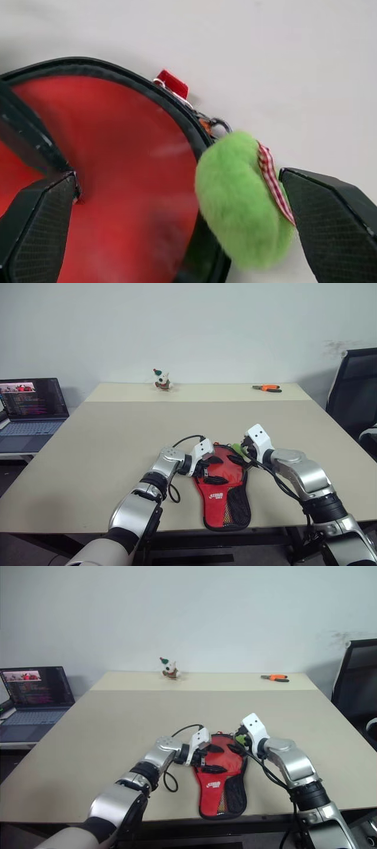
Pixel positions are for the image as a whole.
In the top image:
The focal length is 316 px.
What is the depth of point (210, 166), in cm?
14.3
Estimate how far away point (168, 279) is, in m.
0.14
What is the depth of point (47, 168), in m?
0.15
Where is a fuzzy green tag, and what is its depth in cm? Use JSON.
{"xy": [240, 197], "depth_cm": 12.9}
